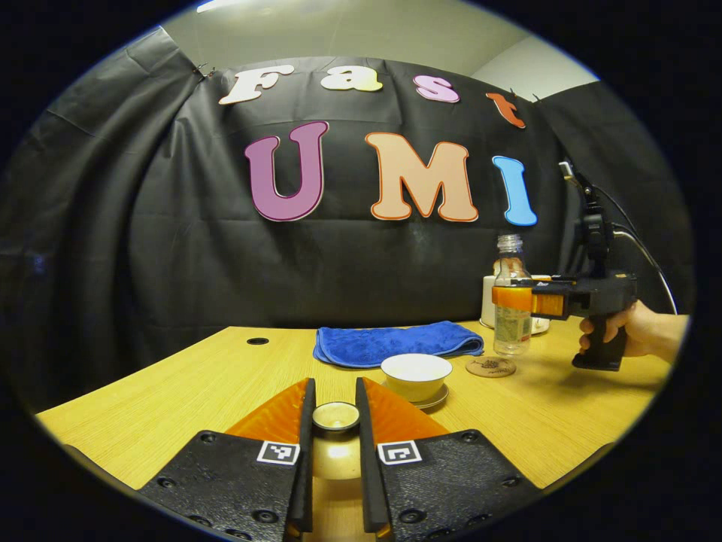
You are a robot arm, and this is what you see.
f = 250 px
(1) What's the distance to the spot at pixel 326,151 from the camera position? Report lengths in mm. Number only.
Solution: 619
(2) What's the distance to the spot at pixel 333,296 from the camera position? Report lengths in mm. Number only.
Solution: 651
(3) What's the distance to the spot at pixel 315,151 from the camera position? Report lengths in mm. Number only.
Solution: 523
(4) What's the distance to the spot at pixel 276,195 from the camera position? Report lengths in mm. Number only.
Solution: 598
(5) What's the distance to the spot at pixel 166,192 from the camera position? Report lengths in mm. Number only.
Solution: 486
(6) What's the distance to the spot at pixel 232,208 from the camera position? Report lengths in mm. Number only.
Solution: 606
